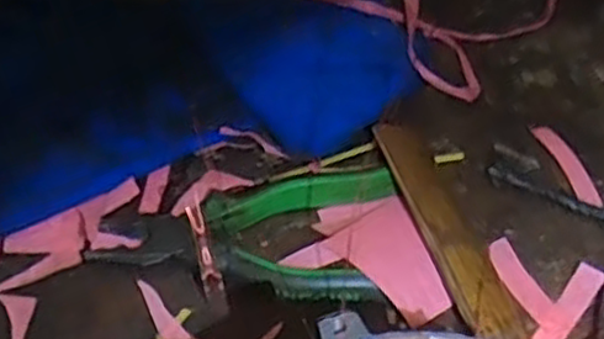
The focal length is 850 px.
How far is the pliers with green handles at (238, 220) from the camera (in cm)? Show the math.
Edges: (86, 257), (394, 184)
Real size ≈ 18.6 cm
Apparent size = √((394 - 86)² + (257 - 184)²) = 317 px
Distance from the camera = focal length × real size / apparent size = 850 × 18.6 / 317 = 49.9 cm
